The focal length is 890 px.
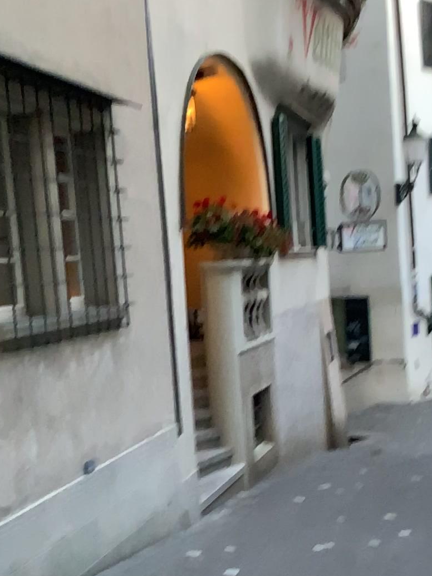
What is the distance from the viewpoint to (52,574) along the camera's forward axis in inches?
192

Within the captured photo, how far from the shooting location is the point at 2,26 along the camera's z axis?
4.75 m

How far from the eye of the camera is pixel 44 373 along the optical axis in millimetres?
4977

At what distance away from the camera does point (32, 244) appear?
483cm

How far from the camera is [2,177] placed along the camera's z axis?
15.2 feet
